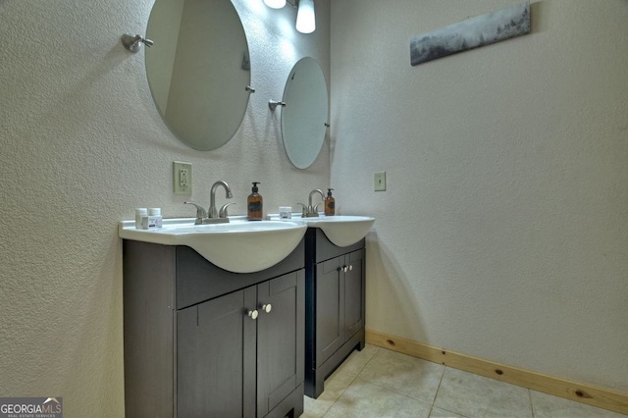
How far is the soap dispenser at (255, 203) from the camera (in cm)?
128.8
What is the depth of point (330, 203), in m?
1.73
